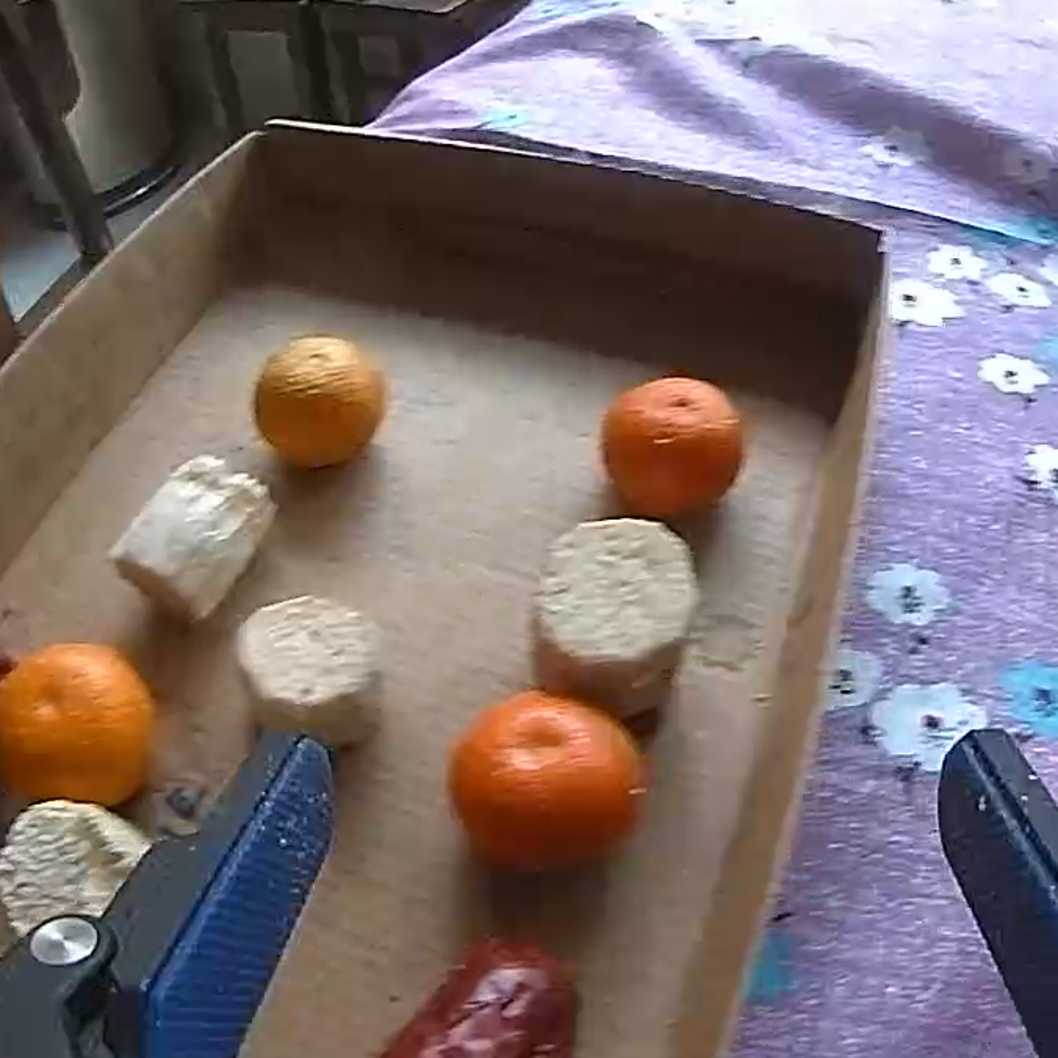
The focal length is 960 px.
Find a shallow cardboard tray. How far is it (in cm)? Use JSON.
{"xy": [514, 291], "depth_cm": 28.1}
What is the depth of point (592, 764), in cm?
16.1
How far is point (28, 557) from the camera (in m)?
0.215
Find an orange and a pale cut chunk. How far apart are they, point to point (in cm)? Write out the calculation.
Orange: at (548, 780), depth: about 15.7 cm
Pale cut chunk: at (618, 597), depth: about 17.9 cm
Offset across the image: about 3.1 cm
Depth offset = 17.9 - 15.7 = 2.2 cm
Total distance = sqrt(offset across the image^2 + depth offset^2) = sqrt(3.1^2 + 2.2^2) = 3.8 cm
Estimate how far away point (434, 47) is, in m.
1.222
